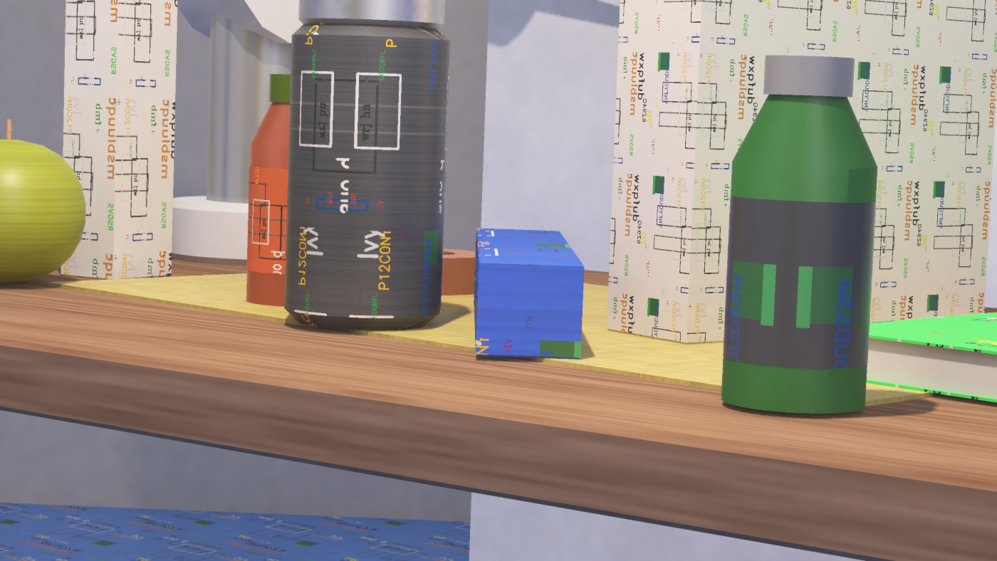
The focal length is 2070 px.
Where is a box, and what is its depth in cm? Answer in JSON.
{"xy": [527, 295], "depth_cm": 80.4}
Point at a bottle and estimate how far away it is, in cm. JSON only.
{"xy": [800, 245], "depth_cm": 68.1}
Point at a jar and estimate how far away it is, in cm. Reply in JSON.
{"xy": [367, 164], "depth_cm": 86.7}
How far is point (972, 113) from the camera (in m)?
0.96
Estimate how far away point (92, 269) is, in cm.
108.8
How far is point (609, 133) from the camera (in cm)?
153.5
